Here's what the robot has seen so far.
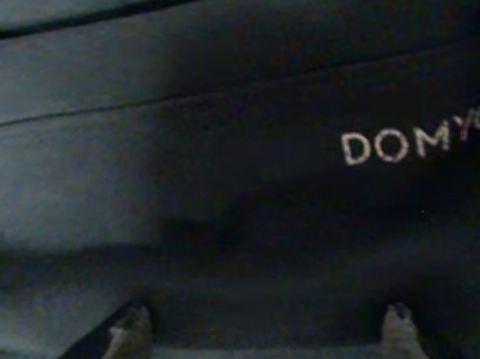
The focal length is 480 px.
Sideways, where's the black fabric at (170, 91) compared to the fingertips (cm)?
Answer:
1.9cm to the left
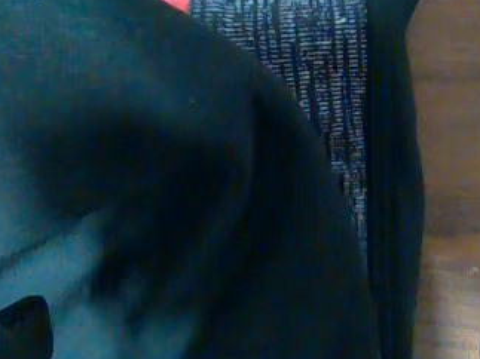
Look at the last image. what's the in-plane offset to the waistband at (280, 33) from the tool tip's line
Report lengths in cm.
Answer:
0.3cm to the right and 5.4cm up
